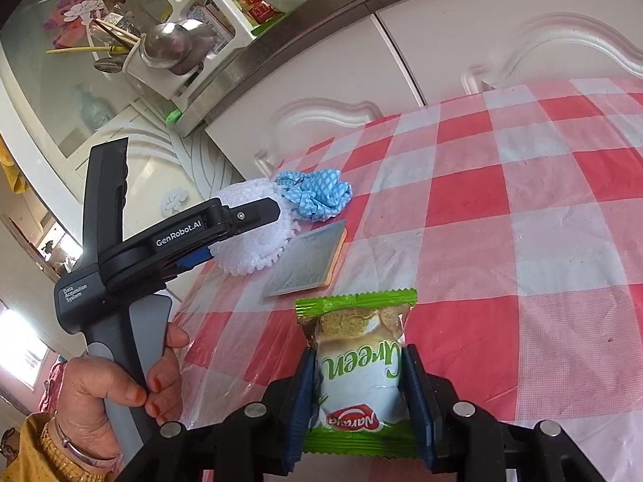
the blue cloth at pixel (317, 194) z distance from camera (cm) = 23.3
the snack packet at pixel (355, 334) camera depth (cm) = 10.5
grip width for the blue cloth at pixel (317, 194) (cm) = 5.7
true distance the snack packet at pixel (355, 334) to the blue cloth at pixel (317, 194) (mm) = 160
